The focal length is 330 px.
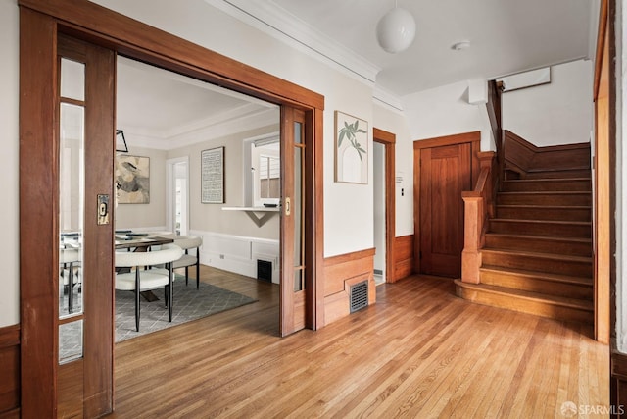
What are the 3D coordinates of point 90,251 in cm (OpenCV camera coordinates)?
(-119, 23, 177)

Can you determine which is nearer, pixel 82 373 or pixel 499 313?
pixel 82 373

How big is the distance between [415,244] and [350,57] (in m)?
3.12

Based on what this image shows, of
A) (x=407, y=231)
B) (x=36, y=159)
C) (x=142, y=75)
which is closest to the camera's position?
(x=36, y=159)

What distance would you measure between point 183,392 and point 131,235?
3.00 metres

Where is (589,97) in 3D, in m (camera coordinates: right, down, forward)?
(4.41, -1.78, 5.30)

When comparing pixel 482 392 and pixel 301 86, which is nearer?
pixel 482 392

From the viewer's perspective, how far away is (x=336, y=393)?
2.03m

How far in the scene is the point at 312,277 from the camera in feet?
10.1

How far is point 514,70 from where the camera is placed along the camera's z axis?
13.0 ft

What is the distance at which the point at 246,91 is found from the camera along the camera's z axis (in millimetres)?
2602

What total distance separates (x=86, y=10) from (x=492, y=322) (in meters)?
3.87

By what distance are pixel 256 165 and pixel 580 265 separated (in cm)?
445

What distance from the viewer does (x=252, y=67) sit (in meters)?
2.51

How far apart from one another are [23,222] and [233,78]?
152 centimetres

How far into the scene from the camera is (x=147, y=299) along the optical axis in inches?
158

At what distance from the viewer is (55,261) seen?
158 cm

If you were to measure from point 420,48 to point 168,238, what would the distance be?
3.66 metres

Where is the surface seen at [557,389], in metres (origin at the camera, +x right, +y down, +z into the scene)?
(1.52, 1.11, 2.06)

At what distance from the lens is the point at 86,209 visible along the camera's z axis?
176 centimetres

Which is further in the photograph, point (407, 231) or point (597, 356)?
point (407, 231)

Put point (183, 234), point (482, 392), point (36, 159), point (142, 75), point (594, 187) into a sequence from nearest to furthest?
point (36, 159), point (482, 392), point (594, 187), point (142, 75), point (183, 234)

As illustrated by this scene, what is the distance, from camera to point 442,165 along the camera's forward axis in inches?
199
